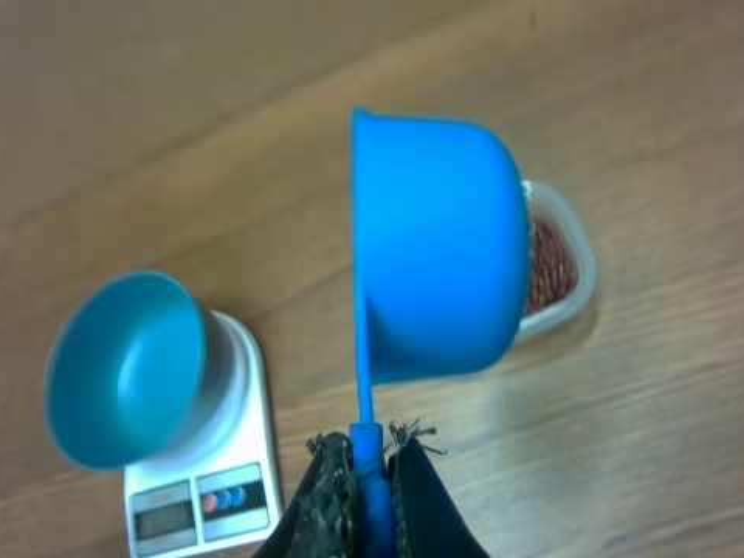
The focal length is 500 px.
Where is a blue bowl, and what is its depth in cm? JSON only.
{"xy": [130, 347], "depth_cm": 49.0}
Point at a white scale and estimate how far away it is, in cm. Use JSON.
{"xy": [202, 493], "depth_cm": 44.7}
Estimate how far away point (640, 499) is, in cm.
35.7
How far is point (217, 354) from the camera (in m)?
0.425
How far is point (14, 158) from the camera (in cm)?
61.4
